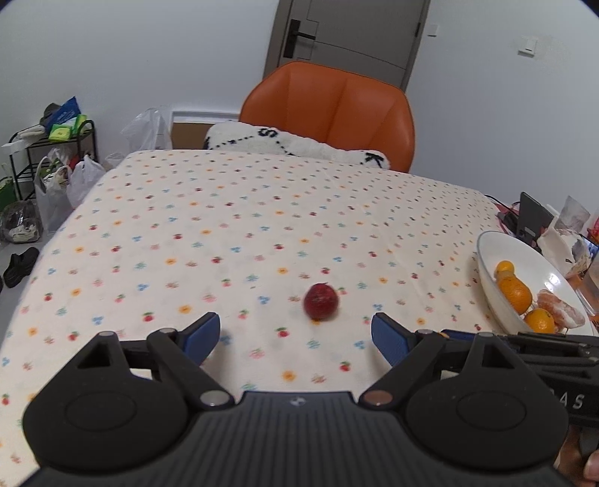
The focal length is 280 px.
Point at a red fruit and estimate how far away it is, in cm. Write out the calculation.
Pixel: (321, 300)
Edges: (310, 317), (331, 287)
Size in pixels = sqrt((331 - 310)**2 + (317 - 287)**2) = 37 px
True size ~ 2.5 cm
Depth = focal length * true size / size in pixels = 280 * 2.5 / 37 = 18.9 cm
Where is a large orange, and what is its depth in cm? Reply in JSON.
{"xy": [514, 290], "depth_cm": 20.0}
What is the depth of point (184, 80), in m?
1.242
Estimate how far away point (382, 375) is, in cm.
16.2
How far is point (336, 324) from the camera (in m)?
0.189
